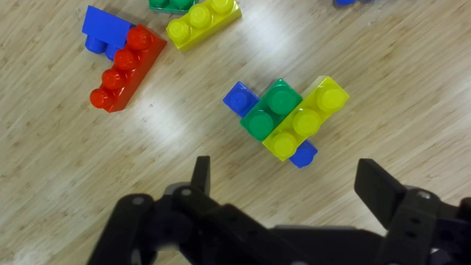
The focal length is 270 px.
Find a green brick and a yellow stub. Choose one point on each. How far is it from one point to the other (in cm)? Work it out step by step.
Green brick: pixel (270, 110), depth ≈ 27.1 cm
Yellow stub: pixel (324, 100), depth ≈ 25.1 cm
Gap across the image ≈ 4.8 cm
Depth gap = 27.1 - 25.1 = 2.0 cm
Distance = sqrt(gap across the image^2 + depth gap^2) = sqrt(4.8^2 + 2.0^2) = 5.2 cm
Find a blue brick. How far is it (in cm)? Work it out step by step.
Pixel: (105, 28)
Opposite edges: (83, 25), (125, 43)
Size in pixels = sqrt((125 - 83)^2 + (43 - 25)^2) = 46 px
Actual size ≈ 6.4 cm
Depth = focal length * actual size / size in pixels = 270 * 6.4 / 46 = 37.6 cm
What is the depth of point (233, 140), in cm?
40.5
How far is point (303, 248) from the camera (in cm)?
8.2
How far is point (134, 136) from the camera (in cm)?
42.2
